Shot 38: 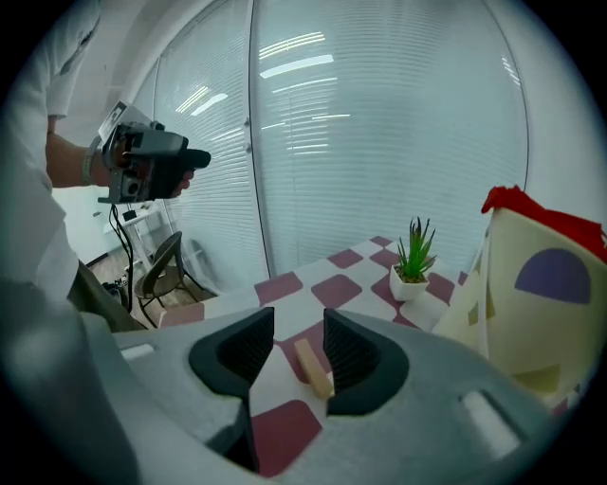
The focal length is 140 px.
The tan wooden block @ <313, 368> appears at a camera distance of 11.1 cm.
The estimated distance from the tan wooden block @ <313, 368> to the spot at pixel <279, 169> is 57.9 cm.
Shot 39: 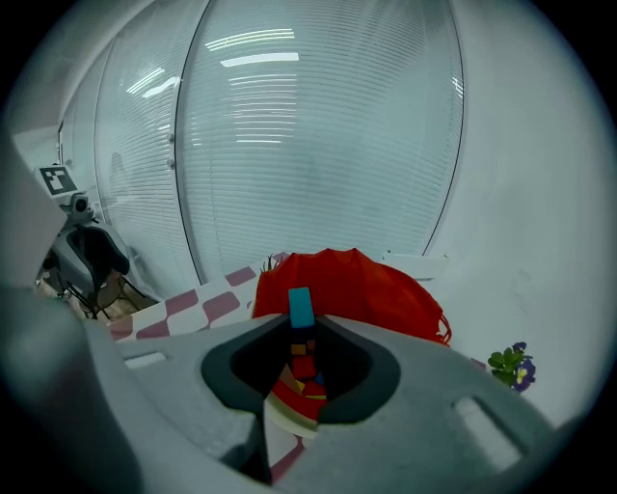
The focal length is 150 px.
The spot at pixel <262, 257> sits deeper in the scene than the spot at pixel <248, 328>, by 54.6 cm.
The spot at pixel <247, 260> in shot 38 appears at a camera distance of 78.7 cm.
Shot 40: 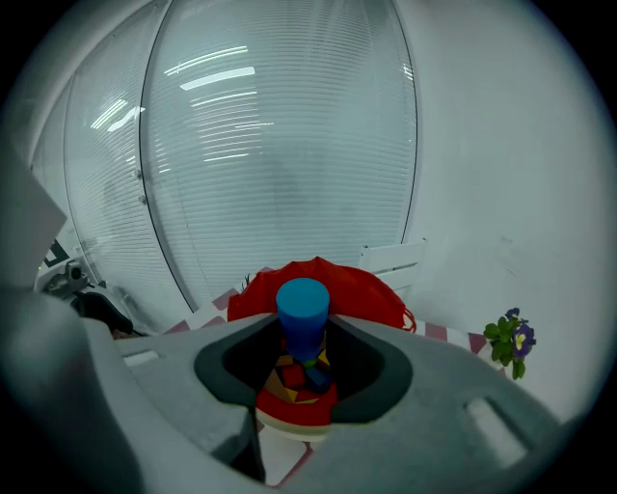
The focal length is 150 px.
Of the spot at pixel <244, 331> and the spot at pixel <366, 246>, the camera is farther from the spot at pixel <366, 246>.
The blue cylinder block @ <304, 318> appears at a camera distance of 7.7 cm.
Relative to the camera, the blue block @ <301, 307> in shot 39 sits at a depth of 10.4 cm.
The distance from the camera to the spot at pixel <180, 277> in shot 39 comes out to 71.9 cm.
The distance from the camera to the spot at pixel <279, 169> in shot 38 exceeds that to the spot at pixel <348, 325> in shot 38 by 43.7 cm.
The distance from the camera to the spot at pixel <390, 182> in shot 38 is 40.0 cm.
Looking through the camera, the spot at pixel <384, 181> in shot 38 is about 40.6 cm away.
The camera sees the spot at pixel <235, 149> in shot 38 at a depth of 53.3 cm.
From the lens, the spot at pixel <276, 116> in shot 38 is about 42.7 cm away.
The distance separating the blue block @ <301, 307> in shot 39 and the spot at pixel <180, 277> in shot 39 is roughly 99.9 cm.
